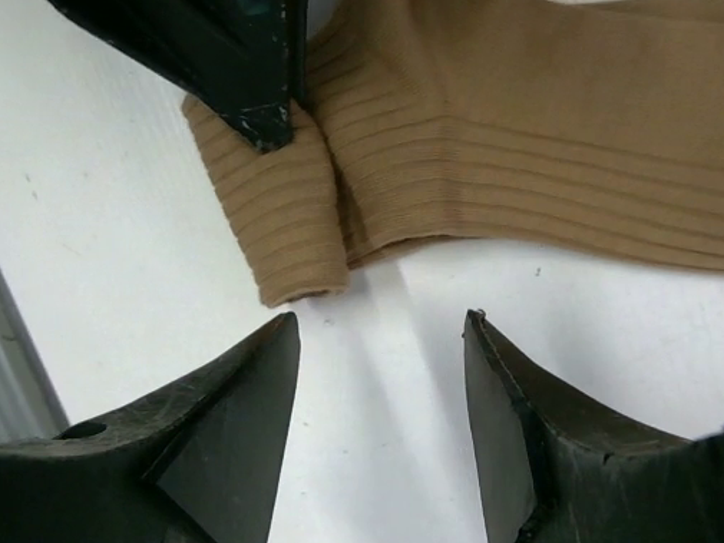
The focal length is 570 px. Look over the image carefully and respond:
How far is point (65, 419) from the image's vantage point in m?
0.264

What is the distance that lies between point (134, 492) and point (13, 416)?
0.250 m

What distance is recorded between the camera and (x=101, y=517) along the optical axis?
0.188 ft

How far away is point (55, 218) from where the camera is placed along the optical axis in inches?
9.56

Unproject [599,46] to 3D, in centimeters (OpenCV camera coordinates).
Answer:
(7.5, -7.1, 17.0)

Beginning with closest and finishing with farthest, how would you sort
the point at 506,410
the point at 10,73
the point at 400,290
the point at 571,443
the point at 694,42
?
the point at 571,443
the point at 506,410
the point at 694,42
the point at 400,290
the point at 10,73

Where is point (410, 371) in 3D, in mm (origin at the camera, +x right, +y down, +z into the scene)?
(19, 38, 214)

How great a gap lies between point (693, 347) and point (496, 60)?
11.6 centimetres

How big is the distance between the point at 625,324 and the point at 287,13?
14.6 cm

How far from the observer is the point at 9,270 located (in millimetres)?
255

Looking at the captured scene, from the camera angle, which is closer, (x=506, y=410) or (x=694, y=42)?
(x=506, y=410)

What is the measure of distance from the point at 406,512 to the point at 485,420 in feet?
0.443

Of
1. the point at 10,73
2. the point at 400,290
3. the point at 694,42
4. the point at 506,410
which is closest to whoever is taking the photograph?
the point at 506,410

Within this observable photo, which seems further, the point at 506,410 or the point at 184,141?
the point at 184,141

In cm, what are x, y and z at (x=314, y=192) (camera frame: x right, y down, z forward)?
(-1.5, -2.6, 18.7)

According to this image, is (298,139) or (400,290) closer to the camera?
(298,139)

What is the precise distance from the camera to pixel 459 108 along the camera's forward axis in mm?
180

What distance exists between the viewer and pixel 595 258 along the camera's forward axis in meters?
0.187

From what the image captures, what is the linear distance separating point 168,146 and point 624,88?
166mm

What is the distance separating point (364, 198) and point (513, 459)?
4.90 inches

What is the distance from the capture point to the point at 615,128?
0.173 metres

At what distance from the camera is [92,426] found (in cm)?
8.3

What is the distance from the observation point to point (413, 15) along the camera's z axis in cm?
17.7
